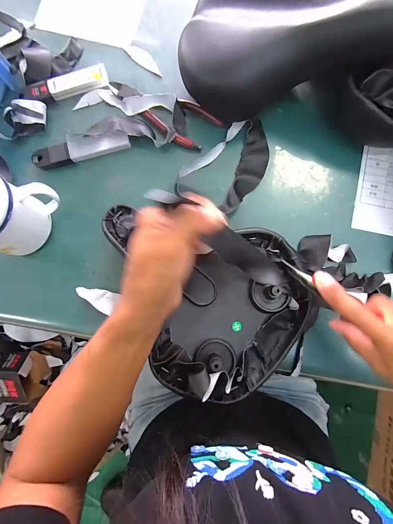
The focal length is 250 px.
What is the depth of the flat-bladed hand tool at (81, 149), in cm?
33.7
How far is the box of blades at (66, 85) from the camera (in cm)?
34.6
